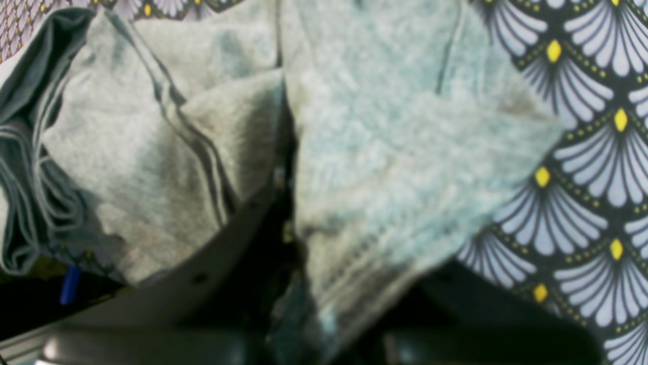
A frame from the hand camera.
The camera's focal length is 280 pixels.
From where this photo was taken, how far away is the surface at <132, 51>?
=> 126 millimeters.
Along the viewing direction, how far away is the surface at <630, 128>?
=> 81 millimeters.
checking depth order, the surface at <597, 259> or the surface at <179, 123> nearer the camera?
=> The surface at <597, 259>.
Tell me the distance from the viewpoint to the surface at <262, 68>.
=> 112 millimeters.
Estimate the camera's range to the surface at <526, 209>.
=> 92 millimeters.
Give me the depth of the surface at <614, 233>.
=> 85 millimeters.
